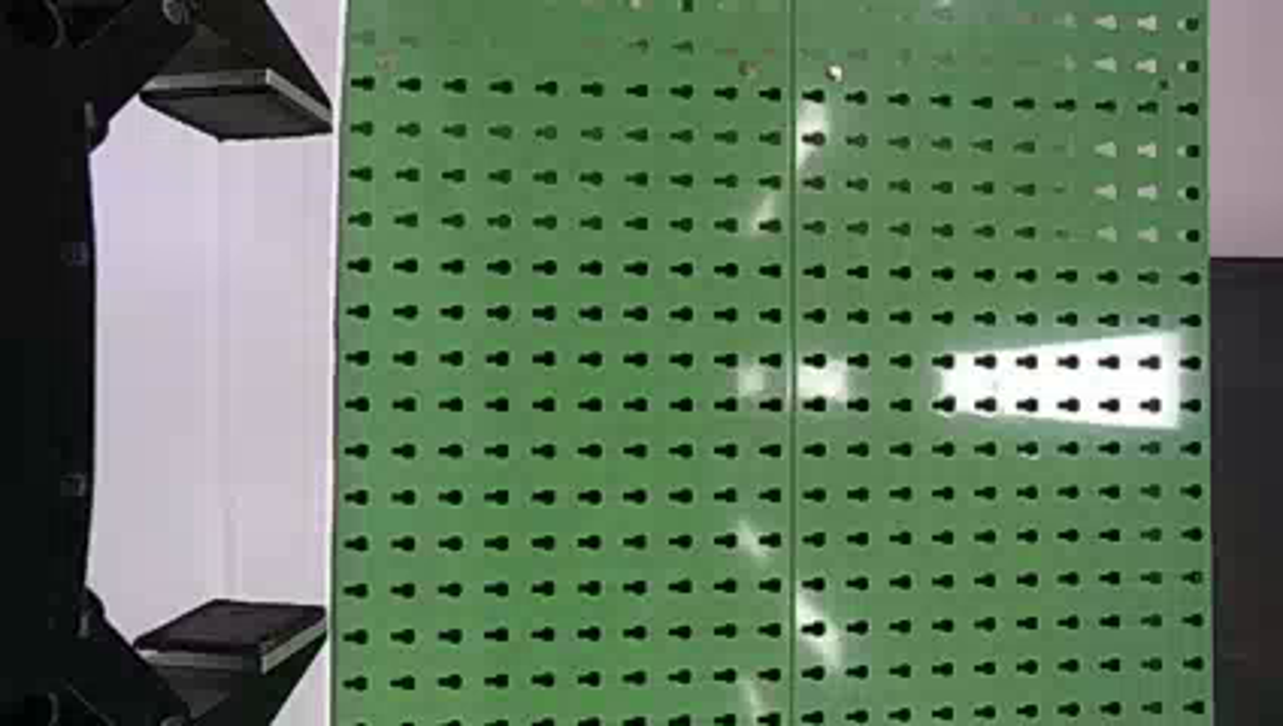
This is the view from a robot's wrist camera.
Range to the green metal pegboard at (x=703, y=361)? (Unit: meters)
It's about 0.726 m away.
